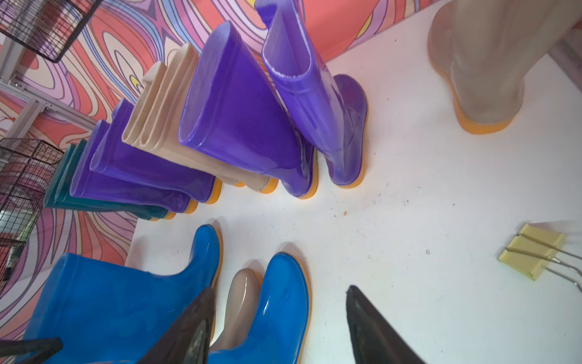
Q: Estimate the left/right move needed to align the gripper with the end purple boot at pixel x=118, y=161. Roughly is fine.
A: Lining my fingers up with the end purple boot at pixel x=118, y=161 takes a sideways move of 31 cm left.
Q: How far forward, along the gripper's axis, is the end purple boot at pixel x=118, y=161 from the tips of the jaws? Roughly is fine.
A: Along the gripper's pointing direction, the end purple boot at pixel x=118, y=161 lies ahead of the fingertips by 29 cm.
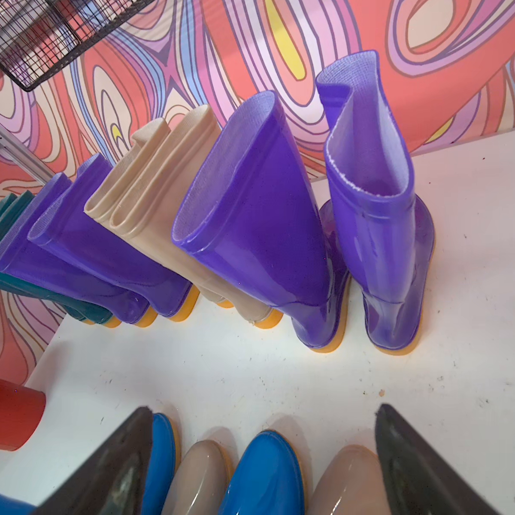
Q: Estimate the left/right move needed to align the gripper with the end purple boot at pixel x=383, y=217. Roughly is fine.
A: Lining my fingers up with the end purple boot at pixel x=383, y=217 takes a sideways move of 6 cm right.
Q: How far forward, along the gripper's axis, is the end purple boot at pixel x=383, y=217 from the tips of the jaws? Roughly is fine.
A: Along the gripper's pointing direction, the end purple boot at pixel x=383, y=217 lies ahead of the fingertips by 8 cm.
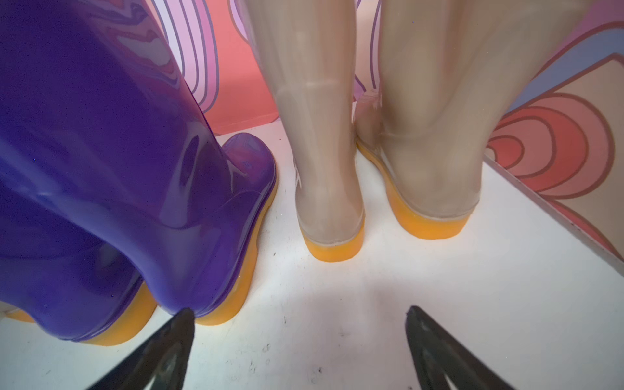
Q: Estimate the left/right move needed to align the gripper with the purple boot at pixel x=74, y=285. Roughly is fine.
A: Lining my fingers up with the purple boot at pixel x=74, y=285 takes a sideways move of 16 cm left.
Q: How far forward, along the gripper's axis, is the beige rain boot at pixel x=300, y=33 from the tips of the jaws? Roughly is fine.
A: Along the gripper's pointing direction, the beige rain boot at pixel x=300, y=33 lies ahead of the fingertips by 3 cm.
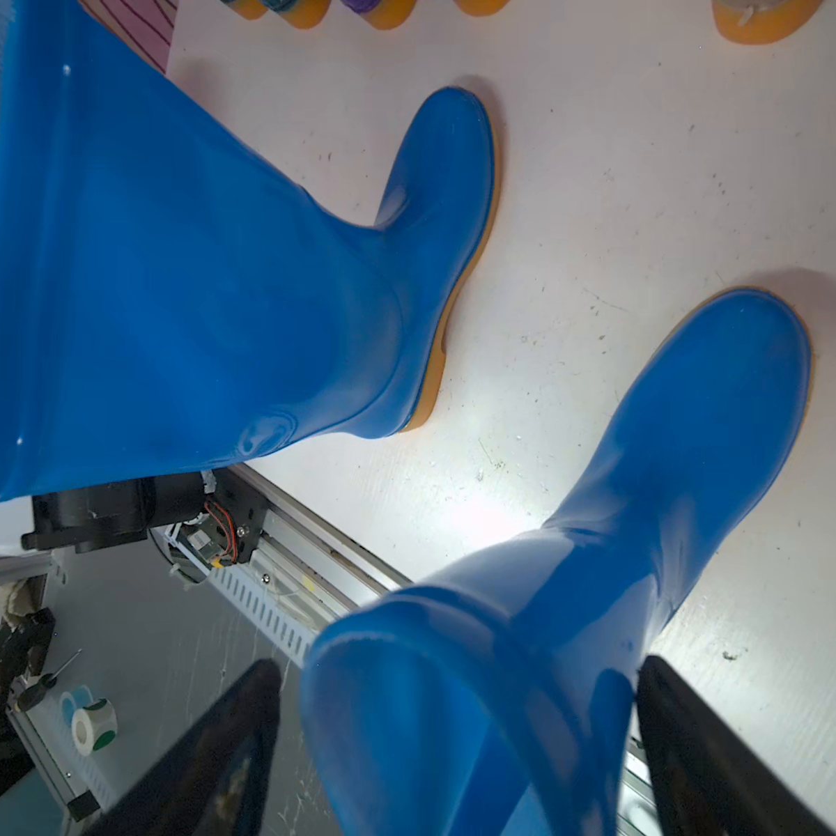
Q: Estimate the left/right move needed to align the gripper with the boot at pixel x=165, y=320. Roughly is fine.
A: Lining my fingers up with the boot at pixel x=165, y=320 takes a sideways move of 12 cm left.
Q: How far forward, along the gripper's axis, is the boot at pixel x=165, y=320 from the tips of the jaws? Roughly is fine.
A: Along the gripper's pointing direction, the boot at pixel x=165, y=320 lies ahead of the fingertips by 11 cm.
